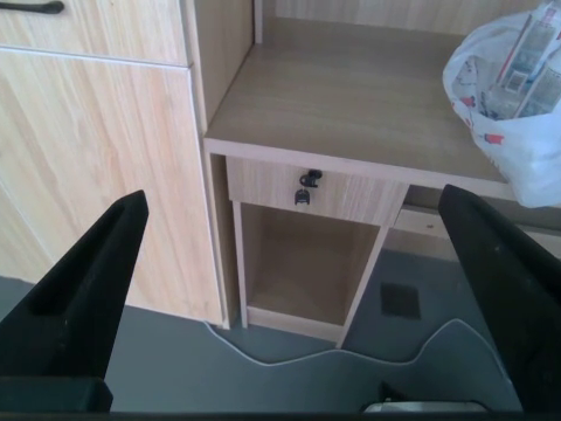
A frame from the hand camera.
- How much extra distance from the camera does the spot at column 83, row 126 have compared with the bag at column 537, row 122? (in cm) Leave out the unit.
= 12.1
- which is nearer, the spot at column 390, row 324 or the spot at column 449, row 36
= spot at column 449, row 36
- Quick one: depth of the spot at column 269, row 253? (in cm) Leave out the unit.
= 101.2
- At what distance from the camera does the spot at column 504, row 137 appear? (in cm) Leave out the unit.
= 47.0
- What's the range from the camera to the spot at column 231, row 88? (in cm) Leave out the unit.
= 62.0
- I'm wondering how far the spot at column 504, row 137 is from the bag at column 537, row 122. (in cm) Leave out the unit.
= 3.6
